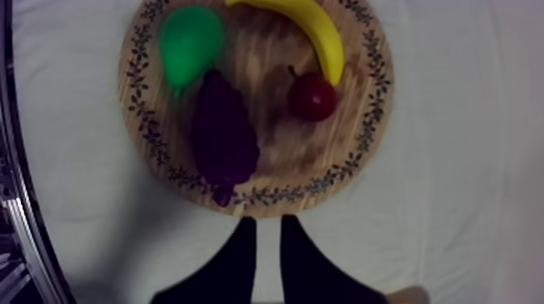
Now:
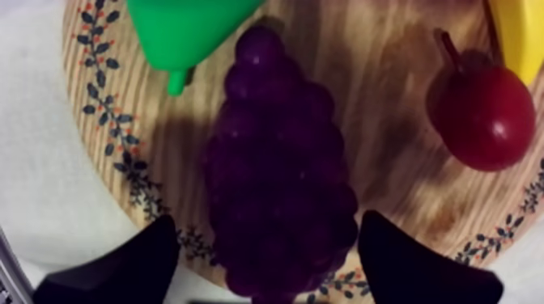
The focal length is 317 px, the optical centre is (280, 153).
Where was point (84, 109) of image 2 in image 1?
[129, 108]
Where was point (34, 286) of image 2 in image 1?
[56, 247]
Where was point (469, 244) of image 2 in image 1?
[329, 170]
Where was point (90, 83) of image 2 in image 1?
[133, 95]
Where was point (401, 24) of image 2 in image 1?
[272, 65]
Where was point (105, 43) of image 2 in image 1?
[141, 76]
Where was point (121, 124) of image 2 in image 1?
[148, 115]
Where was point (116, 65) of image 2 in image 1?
[147, 87]
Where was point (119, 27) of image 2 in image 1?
[148, 70]
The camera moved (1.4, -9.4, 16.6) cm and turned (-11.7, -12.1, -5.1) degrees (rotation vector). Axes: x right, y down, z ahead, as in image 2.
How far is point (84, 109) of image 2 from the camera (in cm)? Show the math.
In image 1: (129, 108)
Lens distortion: too large to triangulate
Depth by eye ≈ 13.2 cm
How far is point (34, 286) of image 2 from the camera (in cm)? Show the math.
In image 1: (56, 247)
Lens distortion: too large to triangulate
Depth by eye ≈ 20.0 cm
